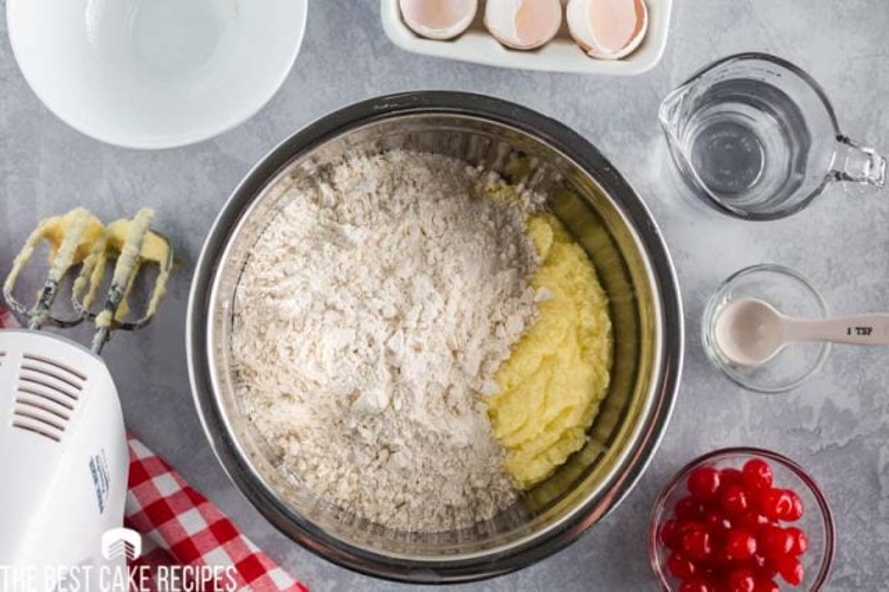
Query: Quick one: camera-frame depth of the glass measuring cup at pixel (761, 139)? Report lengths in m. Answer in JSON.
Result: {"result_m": 0.776}
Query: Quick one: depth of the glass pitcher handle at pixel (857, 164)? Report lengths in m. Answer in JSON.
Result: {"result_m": 0.732}
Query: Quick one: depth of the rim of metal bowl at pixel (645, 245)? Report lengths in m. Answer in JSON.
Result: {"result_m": 0.690}
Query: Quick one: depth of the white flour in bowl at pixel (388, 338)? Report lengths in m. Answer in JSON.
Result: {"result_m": 0.704}
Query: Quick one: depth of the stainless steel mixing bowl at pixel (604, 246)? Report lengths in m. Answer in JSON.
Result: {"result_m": 0.718}
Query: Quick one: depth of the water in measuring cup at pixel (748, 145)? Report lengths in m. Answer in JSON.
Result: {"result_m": 0.778}
